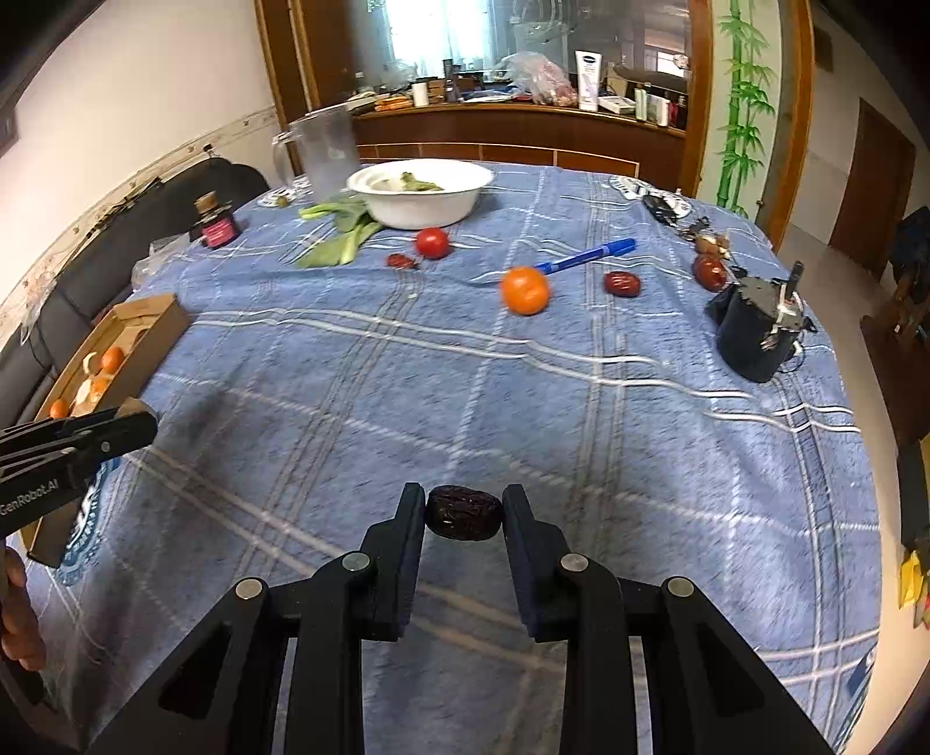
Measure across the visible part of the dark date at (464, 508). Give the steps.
Real size: about 1.9 cm
Edge pixels: (460, 541), (468, 487)
Apparent size = sqrt((468 - 460)^2 + (541 - 487)^2) = 55 px
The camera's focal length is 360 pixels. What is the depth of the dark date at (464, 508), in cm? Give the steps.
Distance = focal length * real size / apparent size = 360 * 1.9 / 55 = 12.4 cm
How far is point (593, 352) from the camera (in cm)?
21.4
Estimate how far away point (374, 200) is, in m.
0.303
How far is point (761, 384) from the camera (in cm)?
18.2
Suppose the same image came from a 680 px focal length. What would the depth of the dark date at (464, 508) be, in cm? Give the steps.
Distance = focal length * real size / apparent size = 680 * 1.9 / 55 = 23.5 cm
